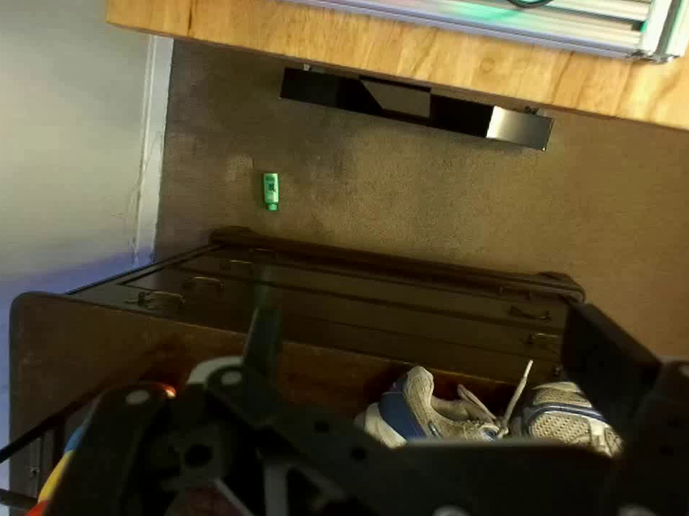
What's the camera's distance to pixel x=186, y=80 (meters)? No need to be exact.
1.39 m.

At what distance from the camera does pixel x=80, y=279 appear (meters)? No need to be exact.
1.18 m.

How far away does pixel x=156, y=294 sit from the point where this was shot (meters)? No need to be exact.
0.77 m.

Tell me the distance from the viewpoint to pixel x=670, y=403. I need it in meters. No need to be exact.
0.10 m.

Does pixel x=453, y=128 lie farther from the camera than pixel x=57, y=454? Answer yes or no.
Yes.

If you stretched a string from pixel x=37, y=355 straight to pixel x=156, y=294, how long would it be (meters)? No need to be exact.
0.17 m.

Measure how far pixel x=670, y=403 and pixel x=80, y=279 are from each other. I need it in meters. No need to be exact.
1.27 m.

